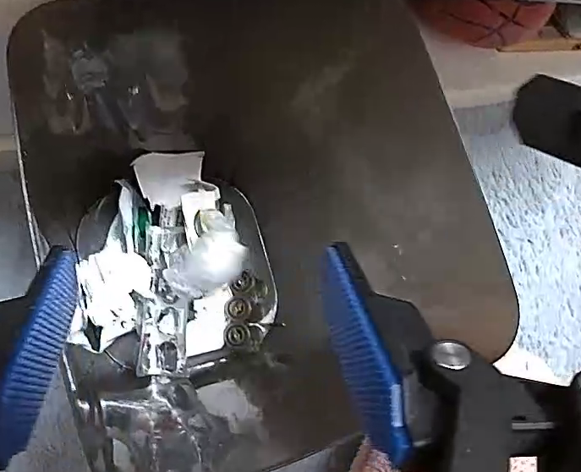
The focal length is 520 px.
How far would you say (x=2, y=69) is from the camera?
0.221 meters

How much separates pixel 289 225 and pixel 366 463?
0.274 meters

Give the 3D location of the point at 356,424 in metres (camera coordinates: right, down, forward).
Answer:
(0.027, 0.073, 0.191)

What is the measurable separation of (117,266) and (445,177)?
0.482ft

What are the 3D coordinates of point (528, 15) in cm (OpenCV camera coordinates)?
(23.4, -19.1, 42.5)

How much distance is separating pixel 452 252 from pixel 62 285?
0.550 ft

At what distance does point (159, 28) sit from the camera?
190 millimetres

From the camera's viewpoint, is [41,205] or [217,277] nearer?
[41,205]

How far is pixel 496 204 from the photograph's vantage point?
0.557 m

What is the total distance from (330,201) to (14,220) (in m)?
0.272

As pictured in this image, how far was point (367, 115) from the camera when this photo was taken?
0.222 m

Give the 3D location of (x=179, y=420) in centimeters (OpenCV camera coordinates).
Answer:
(-3.5, 6.4, 16.9)

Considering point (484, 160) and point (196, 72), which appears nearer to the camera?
point (196, 72)

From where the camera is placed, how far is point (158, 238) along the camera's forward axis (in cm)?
17.6

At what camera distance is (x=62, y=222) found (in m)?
0.164

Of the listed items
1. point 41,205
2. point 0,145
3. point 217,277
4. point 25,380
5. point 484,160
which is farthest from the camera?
point 484,160

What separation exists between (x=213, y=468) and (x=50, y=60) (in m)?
0.159

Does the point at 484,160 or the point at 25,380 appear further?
the point at 484,160

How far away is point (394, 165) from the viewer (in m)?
0.222

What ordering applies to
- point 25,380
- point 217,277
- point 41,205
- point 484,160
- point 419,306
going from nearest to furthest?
point 25,380
point 41,205
point 217,277
point 419,306
point 484,160

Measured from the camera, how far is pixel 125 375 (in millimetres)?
166

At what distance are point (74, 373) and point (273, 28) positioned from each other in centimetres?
15.9

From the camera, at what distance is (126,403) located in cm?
16.3
